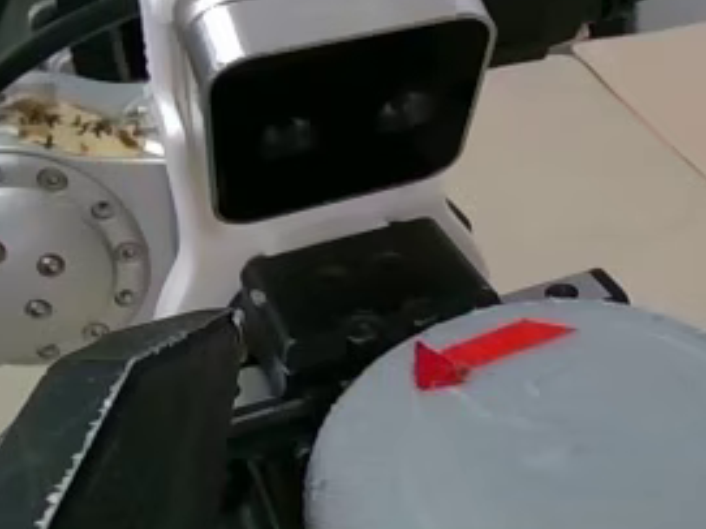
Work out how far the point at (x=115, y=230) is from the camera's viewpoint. 0.221 meters.
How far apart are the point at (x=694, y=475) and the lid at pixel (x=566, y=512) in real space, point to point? 0.013 meters.
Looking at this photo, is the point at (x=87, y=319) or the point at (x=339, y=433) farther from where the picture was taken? The point at (x=87, y=319).
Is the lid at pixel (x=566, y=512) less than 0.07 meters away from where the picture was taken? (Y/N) N.
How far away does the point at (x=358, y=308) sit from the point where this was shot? 0.163 meters.
